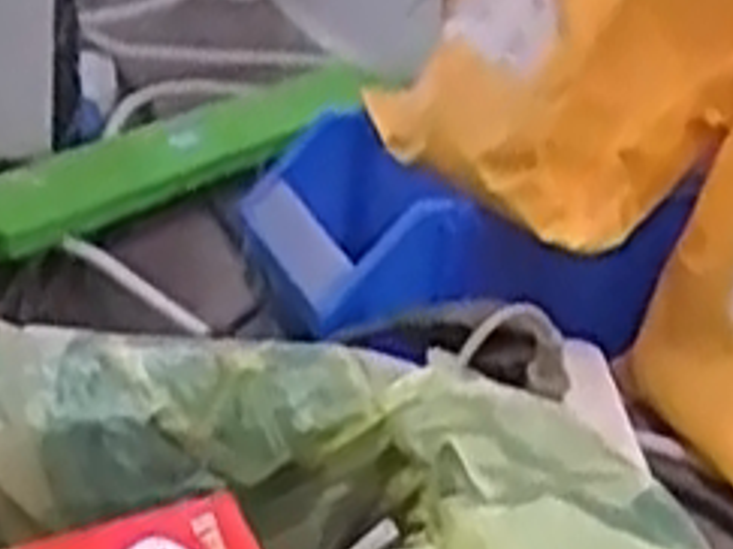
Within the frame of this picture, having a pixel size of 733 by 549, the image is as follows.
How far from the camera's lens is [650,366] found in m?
0.70

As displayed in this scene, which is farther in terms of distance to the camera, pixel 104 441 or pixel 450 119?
pixel 450 119

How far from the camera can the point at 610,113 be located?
2.188 feet

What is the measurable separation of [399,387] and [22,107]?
0.35 meters

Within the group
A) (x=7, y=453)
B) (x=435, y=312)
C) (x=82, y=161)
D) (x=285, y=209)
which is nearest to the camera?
(x=7, y=453)

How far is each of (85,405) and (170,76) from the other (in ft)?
1.93

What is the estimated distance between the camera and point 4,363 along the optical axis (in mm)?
459

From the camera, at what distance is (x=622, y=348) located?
71.1 cm

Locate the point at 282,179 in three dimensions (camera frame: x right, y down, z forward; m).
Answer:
(-0.037, -0.041, 0.759)

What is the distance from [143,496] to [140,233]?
397 millimetres

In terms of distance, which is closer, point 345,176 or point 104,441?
point 104,441

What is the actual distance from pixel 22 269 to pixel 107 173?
0.08m

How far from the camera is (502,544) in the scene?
35.3 cm

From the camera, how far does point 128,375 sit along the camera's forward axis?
1.487 ft

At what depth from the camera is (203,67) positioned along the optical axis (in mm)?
1062

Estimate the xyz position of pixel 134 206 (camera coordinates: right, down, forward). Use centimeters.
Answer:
(-10.8, -3.1, 81.4)

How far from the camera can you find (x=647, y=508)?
430 mm

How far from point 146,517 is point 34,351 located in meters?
0.06

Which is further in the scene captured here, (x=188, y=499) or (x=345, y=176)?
(x=345, y=176)

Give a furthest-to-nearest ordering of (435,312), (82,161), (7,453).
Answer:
(82,161) > (435,312) > (7,453)

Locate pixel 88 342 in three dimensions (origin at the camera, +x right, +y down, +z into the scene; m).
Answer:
(-0.073, 0.018, 0.456)

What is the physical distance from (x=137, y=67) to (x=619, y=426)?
0.46 m

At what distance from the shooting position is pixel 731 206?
2.154ft
